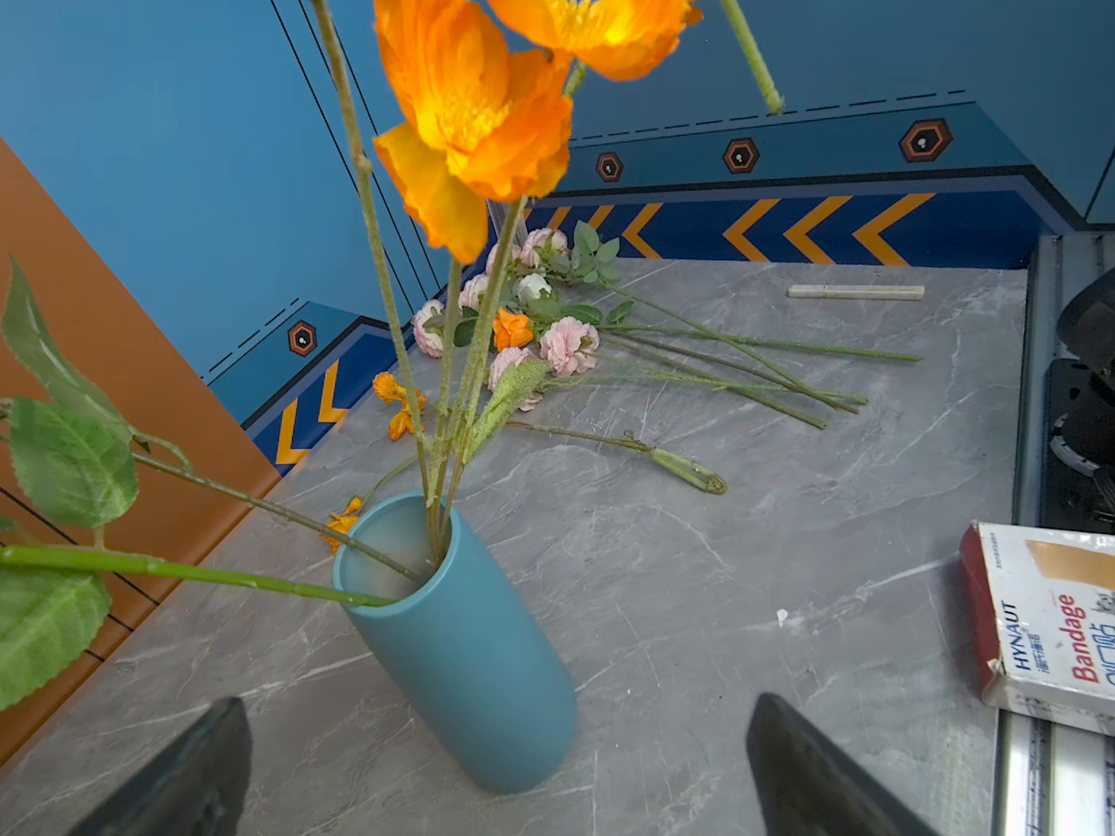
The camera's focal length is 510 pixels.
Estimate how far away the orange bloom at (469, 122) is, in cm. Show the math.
Physical span ≈ 4.2 cm
Edges: (404, 123), (570, 122)
Span in pixels = √((570 - 404)² + (123 - 122)²) = 166 px
Distance from the camera = focal length · physical span / span in pixels = 510 · 4.2 / 166 = 12.9 cm
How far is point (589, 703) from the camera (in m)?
0.388
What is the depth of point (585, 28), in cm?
12.3
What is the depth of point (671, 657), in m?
0.391
